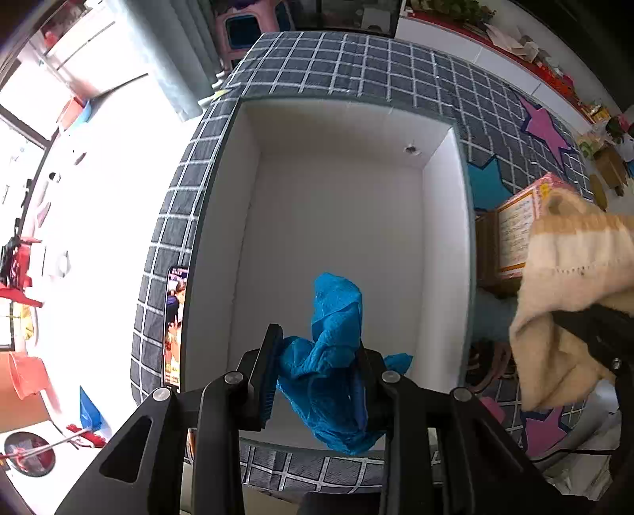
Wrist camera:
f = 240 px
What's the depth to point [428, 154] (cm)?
Maybe 22.1cm.
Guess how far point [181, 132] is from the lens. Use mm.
928mm or so.
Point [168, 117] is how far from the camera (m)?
0.952m.
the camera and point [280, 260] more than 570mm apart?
No
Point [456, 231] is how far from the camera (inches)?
Somewhere near 6.9in.
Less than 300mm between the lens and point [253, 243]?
Yes
